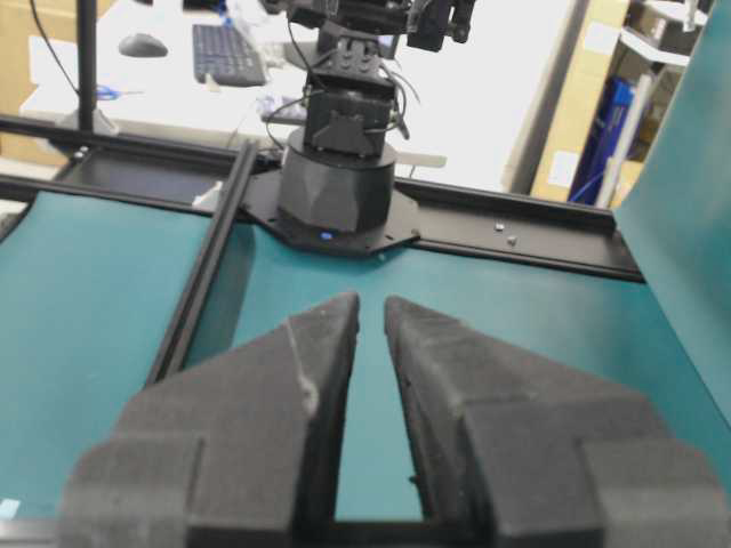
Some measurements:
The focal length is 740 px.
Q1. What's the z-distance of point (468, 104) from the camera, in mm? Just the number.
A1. 2325

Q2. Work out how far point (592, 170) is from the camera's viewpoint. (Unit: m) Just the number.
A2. 2.455

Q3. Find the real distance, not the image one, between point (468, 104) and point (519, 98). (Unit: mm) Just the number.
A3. 159

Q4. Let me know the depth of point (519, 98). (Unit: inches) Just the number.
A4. 91.7

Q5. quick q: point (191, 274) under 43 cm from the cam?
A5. No

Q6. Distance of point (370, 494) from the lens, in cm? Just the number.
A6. 51.6

